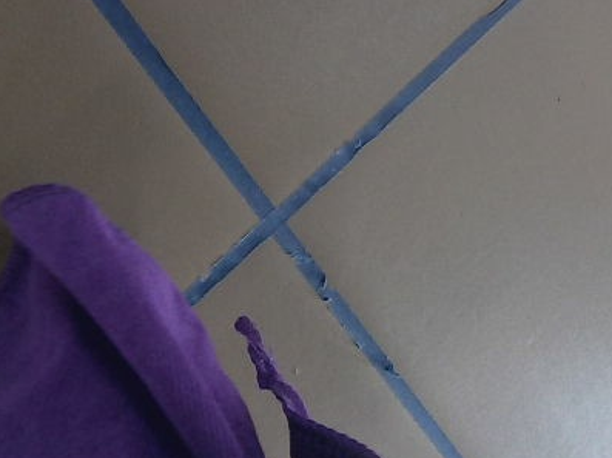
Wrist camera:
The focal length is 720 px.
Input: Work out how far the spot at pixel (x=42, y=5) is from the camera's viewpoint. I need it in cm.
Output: ~29.0 centimeters
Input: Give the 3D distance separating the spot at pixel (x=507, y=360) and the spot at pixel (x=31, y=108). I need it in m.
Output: ~0.342 meters
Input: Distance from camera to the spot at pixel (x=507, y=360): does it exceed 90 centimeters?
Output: No
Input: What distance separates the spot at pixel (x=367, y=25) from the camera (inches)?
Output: ~14.4 inches
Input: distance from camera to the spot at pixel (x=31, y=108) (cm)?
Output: ~29.9 centimeters
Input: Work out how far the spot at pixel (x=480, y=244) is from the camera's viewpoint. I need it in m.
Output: ~0.445 meters
